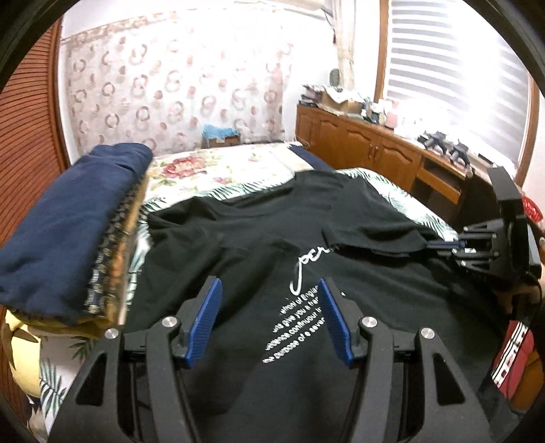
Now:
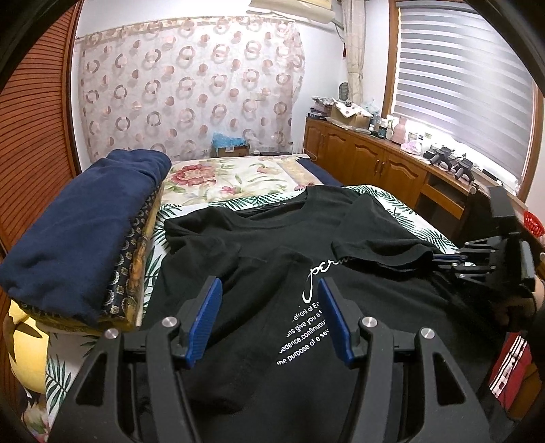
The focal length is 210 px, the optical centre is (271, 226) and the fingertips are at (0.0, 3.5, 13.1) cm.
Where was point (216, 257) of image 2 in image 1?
[198, 248]
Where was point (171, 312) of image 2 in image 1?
[158, 310]
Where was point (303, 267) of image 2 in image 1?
[291, 256]
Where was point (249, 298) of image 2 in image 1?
[232, 291]
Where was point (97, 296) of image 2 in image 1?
[75, 296]
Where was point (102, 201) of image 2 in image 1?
[81, 197]
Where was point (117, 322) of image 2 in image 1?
[99, 321]
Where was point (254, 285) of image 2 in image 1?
[240, 277]
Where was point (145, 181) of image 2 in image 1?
[124, 174]
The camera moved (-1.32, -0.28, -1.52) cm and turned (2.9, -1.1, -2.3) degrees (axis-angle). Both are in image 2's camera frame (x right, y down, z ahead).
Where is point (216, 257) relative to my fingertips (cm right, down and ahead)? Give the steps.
Match in image 1: (198, 248)
Lens distortion: too large to triangulate
Depth: about 23.1 cm
Right of the camera: about -6.2 cm
Down from the camera: about 3.4 cm
Offset = (right, down, depth) - fingertips = (-6.2, 3.4, 23.1) - (0.0, 3.5, 13.1) = (-6.2, -0.1, 10.0) cm
Is that point where the fingertips would close? no
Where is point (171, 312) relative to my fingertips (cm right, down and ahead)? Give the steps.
Match in image 1: (158, 310)
Lens distortion: too large to triangulate
Depth: about 17.2 cm
Right of the camera: about -9.6 cm
Down from the camera: about 8.2 cm
Offset = (right, down, depth) - fingertips = (-9.6, 8.2, 17.2) - (0.0, 3.5, 13.1) = (-9.6, 4.7, 4.1) cm
Is that point where the fingertips would close? no
